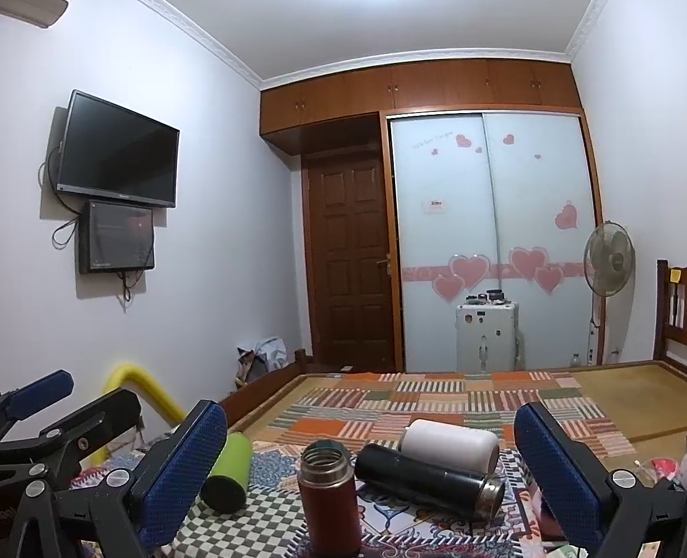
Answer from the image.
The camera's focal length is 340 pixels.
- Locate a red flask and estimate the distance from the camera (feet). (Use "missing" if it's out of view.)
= column 330, row 501, 0.9 feet
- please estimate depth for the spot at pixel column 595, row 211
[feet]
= 6.4
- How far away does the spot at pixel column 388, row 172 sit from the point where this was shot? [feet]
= 7.7
